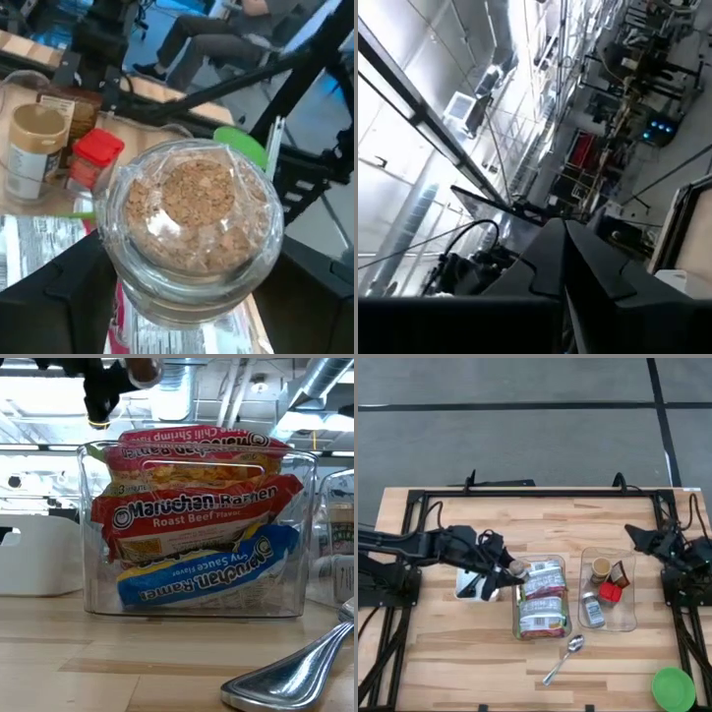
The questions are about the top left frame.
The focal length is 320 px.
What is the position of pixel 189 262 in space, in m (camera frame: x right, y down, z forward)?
(0.002, 0.017, 0.063)

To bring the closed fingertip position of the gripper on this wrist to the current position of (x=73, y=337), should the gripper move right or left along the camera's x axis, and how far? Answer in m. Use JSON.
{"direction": "left", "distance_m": 0.021}

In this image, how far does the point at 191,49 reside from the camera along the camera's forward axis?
206.4 centimetres

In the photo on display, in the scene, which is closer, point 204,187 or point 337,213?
point 204,187

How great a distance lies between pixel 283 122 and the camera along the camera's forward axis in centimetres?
65.2

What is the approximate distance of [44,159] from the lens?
0.339 meters

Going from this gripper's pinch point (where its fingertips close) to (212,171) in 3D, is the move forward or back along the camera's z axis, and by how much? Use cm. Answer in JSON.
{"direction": "back", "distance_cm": 3.9}

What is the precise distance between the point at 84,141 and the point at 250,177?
0.340 meters

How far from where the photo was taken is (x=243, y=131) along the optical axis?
0.688m

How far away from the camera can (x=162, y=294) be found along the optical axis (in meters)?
0.069

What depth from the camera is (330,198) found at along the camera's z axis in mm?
2483

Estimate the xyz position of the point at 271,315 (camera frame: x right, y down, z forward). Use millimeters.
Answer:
(24, 36, 83)

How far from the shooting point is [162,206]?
0.065 metres

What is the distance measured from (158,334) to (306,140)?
9.949 ft

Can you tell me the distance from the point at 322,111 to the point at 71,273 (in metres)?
4.105

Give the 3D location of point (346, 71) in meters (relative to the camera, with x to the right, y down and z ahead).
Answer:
(0.406, -0.254, 0.791)

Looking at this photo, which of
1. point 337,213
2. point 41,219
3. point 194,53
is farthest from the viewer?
point 337,213

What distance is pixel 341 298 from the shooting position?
6.0cm

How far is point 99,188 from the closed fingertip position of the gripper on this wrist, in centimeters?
30.9

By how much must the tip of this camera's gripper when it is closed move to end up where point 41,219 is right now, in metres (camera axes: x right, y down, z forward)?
(-0.110, 0.013, 0.135)

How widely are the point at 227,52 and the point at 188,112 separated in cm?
161.7

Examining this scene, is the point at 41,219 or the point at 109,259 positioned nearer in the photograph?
the point at 109,259

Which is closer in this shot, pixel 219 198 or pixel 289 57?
pixel 219 198

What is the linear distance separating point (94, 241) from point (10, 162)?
30.5 centimetres

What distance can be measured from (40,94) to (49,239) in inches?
8.40

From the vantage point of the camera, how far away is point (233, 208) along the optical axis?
0.067 m

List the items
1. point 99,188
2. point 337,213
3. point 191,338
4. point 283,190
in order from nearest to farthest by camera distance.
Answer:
1. point 191,338
2. point 99,188
3. point 283,190
4. point 337,213
